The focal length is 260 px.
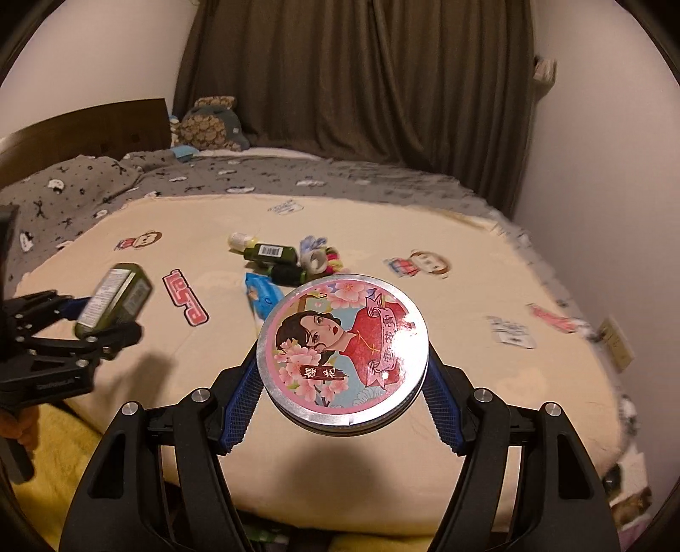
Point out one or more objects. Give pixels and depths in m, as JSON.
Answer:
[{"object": "round tin", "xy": [342, 352], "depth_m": 0.091}]

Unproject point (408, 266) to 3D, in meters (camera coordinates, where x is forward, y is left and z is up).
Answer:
(0.430, -0.115, 0.023)

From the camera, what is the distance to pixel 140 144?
110.1cm

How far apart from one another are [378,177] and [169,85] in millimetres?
1735

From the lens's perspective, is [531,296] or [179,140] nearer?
[531,296]

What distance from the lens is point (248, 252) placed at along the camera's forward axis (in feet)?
1.235

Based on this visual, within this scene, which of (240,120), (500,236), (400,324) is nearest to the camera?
(400,324)

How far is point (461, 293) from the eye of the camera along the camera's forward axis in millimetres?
372

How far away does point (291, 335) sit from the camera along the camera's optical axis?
0.322ft

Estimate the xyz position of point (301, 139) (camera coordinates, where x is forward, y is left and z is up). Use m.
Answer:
(1.508, 0.246, 0.907)

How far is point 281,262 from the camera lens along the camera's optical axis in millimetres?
363

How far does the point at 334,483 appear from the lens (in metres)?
0.158

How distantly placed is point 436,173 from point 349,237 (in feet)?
4.126

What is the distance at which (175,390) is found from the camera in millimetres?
201

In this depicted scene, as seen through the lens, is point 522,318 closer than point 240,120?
Yes

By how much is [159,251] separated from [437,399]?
1.673 feet

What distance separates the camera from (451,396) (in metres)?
0.073

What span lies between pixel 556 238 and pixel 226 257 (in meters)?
1.637
